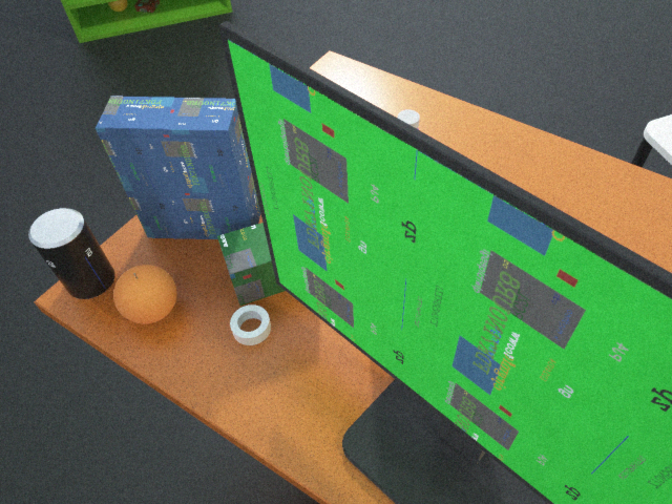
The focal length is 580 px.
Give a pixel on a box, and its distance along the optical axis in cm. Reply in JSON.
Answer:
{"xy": [181, 164], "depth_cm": 75.9}

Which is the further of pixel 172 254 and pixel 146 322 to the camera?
pixel 172 254

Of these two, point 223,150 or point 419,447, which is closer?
point 419,447

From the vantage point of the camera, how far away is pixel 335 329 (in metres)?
0.672

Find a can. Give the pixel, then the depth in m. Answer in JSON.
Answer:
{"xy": [72, 253], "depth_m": 0.749}

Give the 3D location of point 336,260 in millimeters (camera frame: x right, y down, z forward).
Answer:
(1, 9, 554)

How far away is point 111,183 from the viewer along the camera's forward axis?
1.905 metres

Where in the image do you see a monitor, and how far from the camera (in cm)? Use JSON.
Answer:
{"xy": [509, 322], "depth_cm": 40.7}

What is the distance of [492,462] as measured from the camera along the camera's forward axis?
645 millimetres

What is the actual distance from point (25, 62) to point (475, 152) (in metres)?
2.076

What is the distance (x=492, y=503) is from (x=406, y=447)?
0.110m

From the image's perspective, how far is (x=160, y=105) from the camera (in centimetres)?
74.3

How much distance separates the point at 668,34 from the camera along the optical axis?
231.4cm

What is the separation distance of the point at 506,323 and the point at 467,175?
126 mm

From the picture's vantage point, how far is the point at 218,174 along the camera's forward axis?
0.769 m

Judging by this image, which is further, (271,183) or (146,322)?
(146,322)

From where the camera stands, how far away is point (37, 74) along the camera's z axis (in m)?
2.292

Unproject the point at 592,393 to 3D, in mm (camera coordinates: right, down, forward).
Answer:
(177, 97, 386)

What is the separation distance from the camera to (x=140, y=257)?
0.866 meters

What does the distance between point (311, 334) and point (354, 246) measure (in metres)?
0.290
